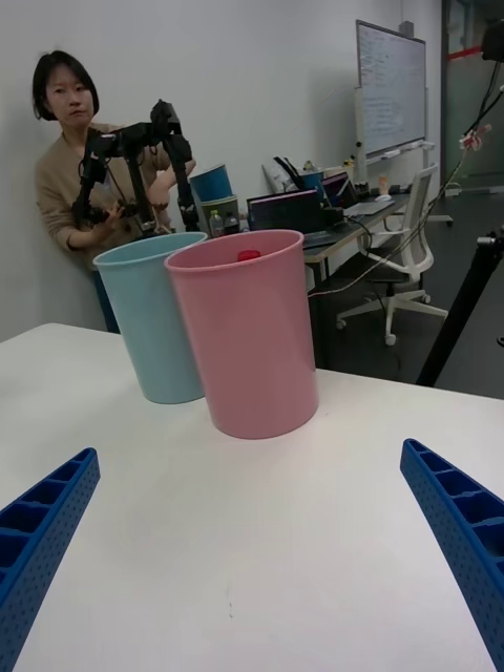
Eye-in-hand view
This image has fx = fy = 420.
Planning a pinch grasp on the pink bin seen at (251, 339): how wide is it, in cm? No need to be exact. Number only.
Answer: 14
The length of the pink bin seen at (251, 339) is what, in cm? No need to be exact. Number only.
Answer: 27
From where this photo was taken, how far away is the pink bin seen at (251, 339), in cm? No need to be exact. Number only.
Answer: 44
